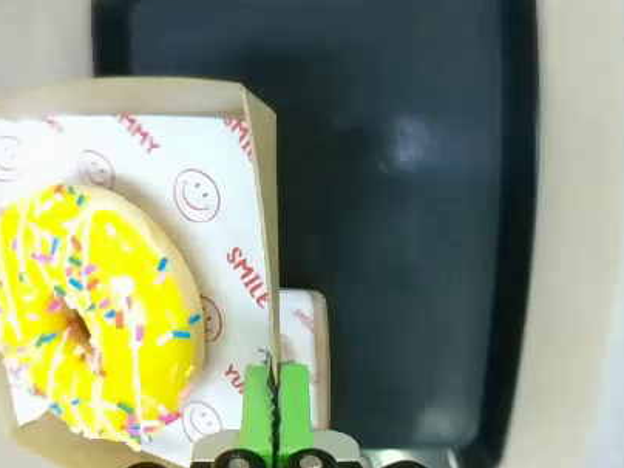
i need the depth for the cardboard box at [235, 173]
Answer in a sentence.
The cardboard box at [235, 173] sits 6.2 inches from the camera.
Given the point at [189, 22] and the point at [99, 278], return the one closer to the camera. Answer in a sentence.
Of the point at [189, 22] and the point at [99, 278], the lower depth value goes to the point at [99, 278].
